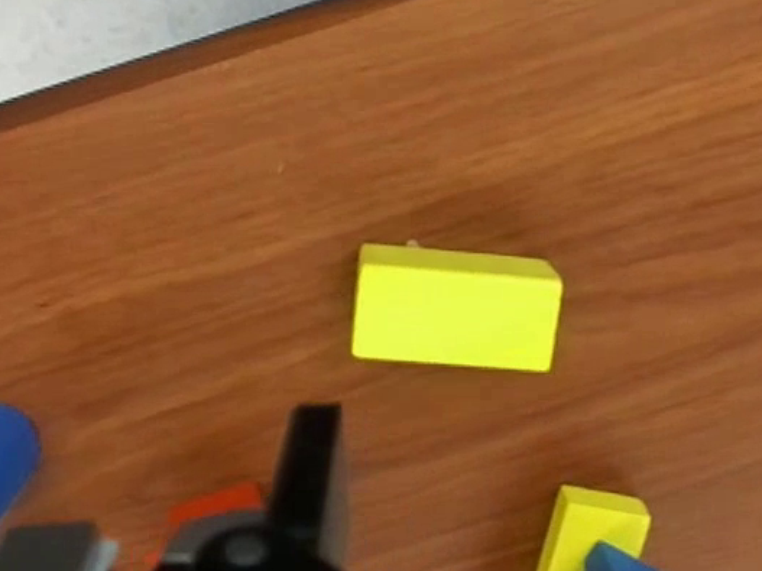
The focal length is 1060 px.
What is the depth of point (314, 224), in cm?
33.4
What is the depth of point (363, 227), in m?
0.335
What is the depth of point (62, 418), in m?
0.348
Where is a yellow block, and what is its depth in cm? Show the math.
Position in the image: (453, 307)
Endpoints: (356, 300), (556, 315)
Span in the image = √((556 - 356)² + (315 - 300)²) = 201 px
True span ≈ 5.6 cm
Distance = focal length · true span / span in the image = 1060 · 5.6 / 201 = 29.5 cm
